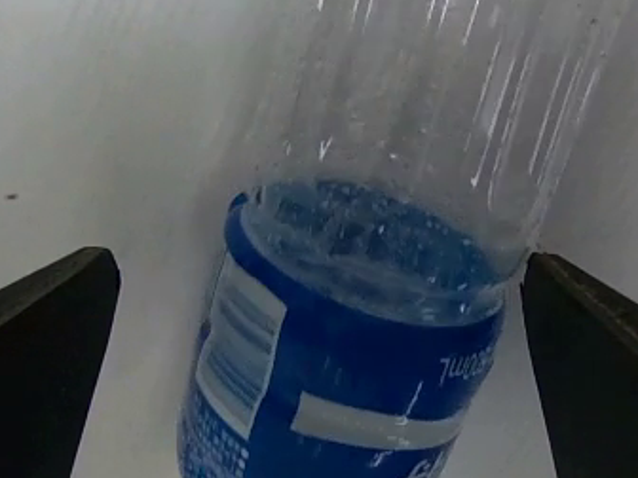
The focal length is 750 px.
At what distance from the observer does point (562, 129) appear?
184mm

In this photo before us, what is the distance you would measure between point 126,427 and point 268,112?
4.14 inches

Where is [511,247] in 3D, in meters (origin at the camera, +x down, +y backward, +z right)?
(0.002, -0.192, 0.050)

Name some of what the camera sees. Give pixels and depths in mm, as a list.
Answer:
- blue-label bottle [405,177]: 184 mm

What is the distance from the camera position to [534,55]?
0.578ft

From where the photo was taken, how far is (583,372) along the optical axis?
0.371 feet

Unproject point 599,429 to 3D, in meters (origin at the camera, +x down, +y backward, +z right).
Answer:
(0.027, -0.107, 0.040)

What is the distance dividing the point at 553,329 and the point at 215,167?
0.097 m

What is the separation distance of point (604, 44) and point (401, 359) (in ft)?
0.310

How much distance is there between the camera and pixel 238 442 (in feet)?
0.495

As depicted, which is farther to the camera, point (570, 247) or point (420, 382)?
point (570, 247)

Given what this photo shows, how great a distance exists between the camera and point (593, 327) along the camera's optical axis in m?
0.107

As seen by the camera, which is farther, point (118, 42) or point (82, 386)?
point (118, 42)

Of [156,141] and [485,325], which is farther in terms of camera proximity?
[156,141]

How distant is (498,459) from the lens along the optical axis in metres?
0.226

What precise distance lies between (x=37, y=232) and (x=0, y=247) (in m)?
0.011

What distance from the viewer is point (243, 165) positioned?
189 millimetres

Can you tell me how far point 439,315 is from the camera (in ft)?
0.461
